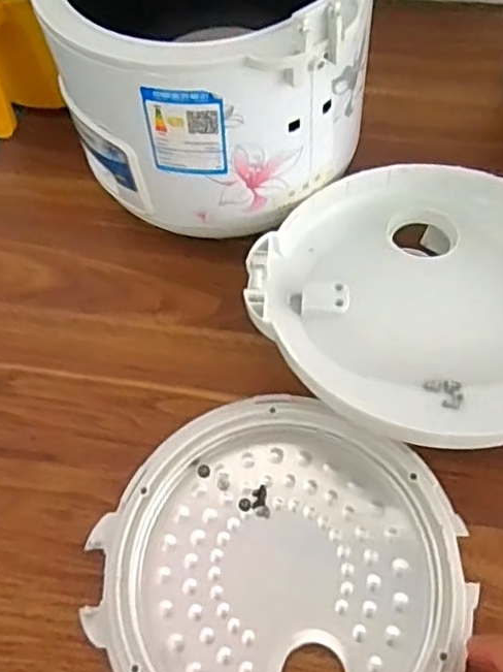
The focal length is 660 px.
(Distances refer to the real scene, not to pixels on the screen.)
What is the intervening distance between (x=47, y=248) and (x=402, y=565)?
33.4 cm

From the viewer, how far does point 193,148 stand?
0.381 m

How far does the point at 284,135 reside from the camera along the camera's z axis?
1.265ft

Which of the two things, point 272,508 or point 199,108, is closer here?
point 199,108

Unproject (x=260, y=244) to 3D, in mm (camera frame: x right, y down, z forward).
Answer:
(6, -59, 421)

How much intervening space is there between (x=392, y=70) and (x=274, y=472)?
36.8 cm

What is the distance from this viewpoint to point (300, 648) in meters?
0.359

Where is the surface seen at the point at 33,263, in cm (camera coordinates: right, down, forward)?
(-16.6, -5.5, 49.7)

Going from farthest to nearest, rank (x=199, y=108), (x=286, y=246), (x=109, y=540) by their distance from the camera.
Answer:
(x=286, y=246)
(x=109, y=540)
(x=199, y=108)

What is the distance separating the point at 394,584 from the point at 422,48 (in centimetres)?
44.2

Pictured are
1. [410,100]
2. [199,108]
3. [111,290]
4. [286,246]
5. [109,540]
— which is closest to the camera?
[199,108]

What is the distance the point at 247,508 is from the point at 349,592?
72mm

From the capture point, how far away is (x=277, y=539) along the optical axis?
15.30 inches

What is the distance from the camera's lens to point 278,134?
383 mm

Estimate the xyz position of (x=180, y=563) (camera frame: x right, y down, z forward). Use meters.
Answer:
(-0.041, 0.129, 0.386)

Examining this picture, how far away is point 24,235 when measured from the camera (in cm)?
50.7

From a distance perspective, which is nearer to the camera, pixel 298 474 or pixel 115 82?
pixel 115 82

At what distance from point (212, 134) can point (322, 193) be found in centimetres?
11.1

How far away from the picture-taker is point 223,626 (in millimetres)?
370

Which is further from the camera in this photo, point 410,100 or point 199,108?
point 410,100

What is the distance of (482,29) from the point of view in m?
0.560

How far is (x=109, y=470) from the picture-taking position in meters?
0.415

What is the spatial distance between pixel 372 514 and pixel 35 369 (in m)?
0.243
